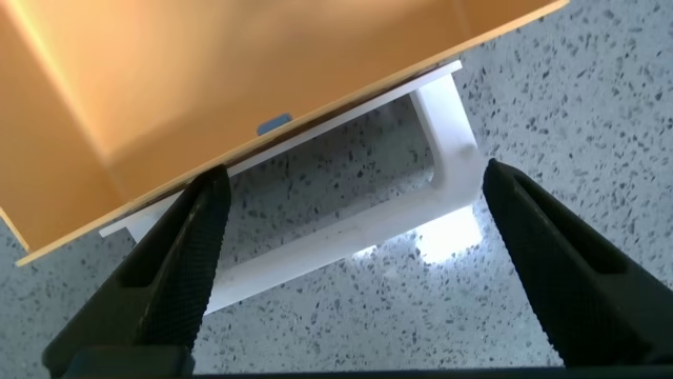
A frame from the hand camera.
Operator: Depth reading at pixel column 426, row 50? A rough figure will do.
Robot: ~6 in
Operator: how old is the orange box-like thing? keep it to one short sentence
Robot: Can't tell its age from a photo.
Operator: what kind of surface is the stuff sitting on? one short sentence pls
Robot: It's a shiny grey speckled surface with dark flecks.
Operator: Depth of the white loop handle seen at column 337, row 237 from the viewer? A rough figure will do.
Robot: ~6 in
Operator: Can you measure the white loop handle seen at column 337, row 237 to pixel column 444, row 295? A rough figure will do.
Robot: ~3 in
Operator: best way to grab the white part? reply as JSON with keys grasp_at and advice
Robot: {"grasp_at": "the long outer bar", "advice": "close one finger through the opening and one outside the bar, then pull gently"}
